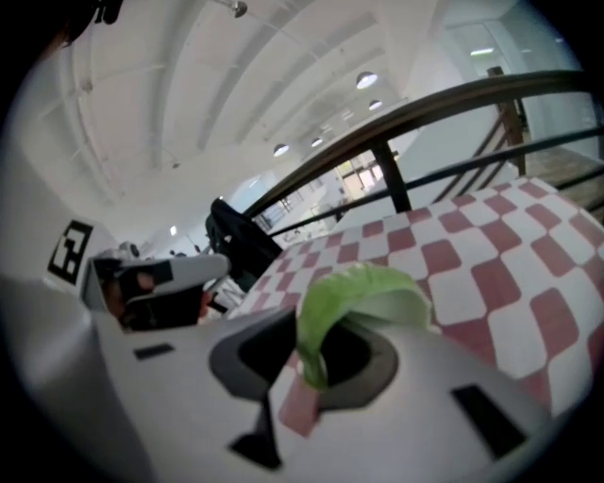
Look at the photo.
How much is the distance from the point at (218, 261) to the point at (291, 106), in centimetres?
About 589.5 cm.

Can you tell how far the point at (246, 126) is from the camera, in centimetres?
About 369.4 cm.

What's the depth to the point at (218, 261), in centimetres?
About 12.6 cm.

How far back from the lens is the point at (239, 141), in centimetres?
About 410.4 cm.

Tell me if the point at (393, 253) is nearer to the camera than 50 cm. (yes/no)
Yes.

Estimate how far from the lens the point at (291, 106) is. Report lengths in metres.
About 3.850 m.

